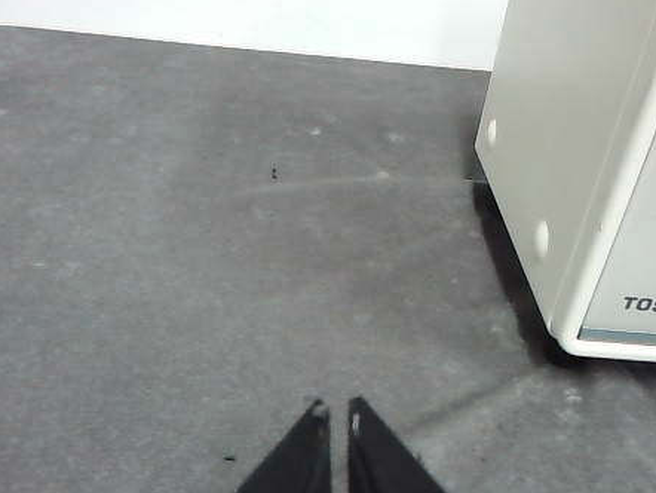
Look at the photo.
Tell me the distance from the viewpoint to the point at <89, 435>. Report lengths in m. Reply in plain English.
Roughly 0.255 m from the viewpoint.
camera distance: the point at <76, 309> less than the point at <63, 428>? Write 1 for yes and 0 for no.
0
I wonder if the point at <621, 3> is further away from the camera than the point at <180, 43>. Write 1 for yes and 0 for no.
0
